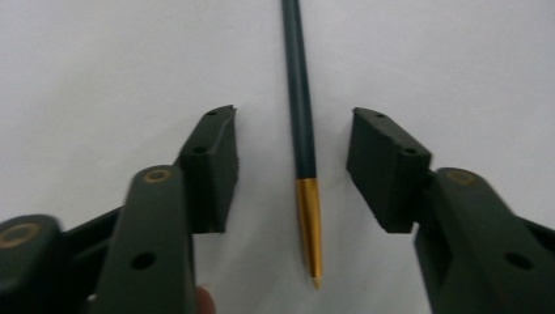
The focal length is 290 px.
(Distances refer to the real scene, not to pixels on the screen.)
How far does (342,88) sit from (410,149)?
4.7 centimetres

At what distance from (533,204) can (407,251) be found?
0.180ft

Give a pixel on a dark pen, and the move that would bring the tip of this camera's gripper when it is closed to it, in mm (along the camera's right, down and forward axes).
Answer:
(299, 98), offset (3, -17, -2)

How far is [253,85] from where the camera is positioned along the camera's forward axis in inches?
4.25

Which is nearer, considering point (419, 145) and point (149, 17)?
point (419, 145)

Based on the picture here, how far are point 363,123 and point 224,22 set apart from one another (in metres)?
0.07

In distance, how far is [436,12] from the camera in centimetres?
11.3

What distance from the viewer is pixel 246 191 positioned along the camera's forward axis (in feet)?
0.35

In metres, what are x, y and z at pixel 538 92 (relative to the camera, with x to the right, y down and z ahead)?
(0.106, -0.026, 0.114)

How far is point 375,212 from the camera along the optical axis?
0.08 metres

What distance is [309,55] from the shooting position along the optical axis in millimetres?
109

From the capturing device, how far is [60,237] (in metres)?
0.06

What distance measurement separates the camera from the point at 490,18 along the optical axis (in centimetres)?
11.4

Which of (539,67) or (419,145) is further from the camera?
(539,67)

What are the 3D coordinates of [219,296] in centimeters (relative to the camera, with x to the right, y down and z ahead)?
(-2.2, 5.2, 10.5)

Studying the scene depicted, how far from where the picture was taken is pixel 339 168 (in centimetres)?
10.9
